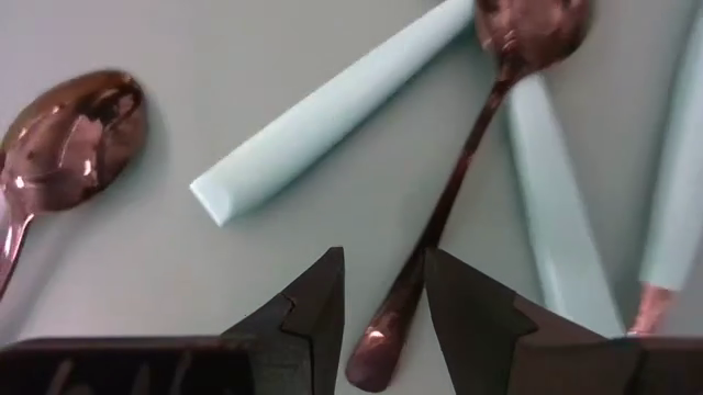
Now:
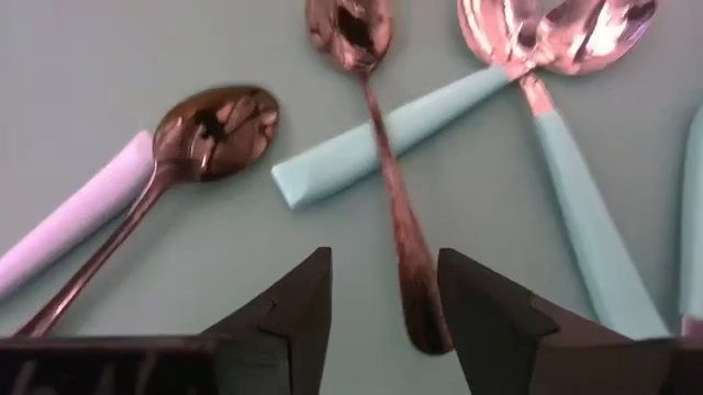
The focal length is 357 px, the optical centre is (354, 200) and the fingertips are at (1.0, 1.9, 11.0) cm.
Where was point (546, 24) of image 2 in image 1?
out of view
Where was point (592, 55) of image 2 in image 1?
out of view
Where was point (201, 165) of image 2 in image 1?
[82, 178]
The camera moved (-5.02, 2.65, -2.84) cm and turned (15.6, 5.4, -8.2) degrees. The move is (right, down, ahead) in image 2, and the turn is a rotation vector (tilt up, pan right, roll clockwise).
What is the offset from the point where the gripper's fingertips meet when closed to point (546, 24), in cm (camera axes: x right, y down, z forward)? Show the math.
Match in image 1: out of view, so can't triangulate
Depth by eye ≈ 16.4 cm
Right of the camera = (x − centre x) × depth / focal length = (546 − 354) × 16.4 / 357 = 8.8 cm
Down from the camera = (y − centre y) × depth / focal length = (24 − 200) × 16.4 / 357 = -8.1 cm
From the fingertips = (right, down, depth) − fingertips = (8.8, -8.1, 16.4) − (1.0, 1.9, 11.0) = (7.8, -10.0, 5.4) cm
Would the fingertips close on that exact spot? no
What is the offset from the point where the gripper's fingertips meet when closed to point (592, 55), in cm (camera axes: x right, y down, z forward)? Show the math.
Match in image 1: out of view, so can't triangulate
Depth by eye ≈ 16.5 cm
Right of the camera ≈ 11.2 cm
Down from the camera ≈ -6.8 cm
From the fingertips = (right, down, depth) − fingertips = (11.2, -6.8, 16.5) − (1.0, 1.9, 11.0) = (10.2, -8.7, 5.5) cm
Would the fingertips close on that exact spot? no
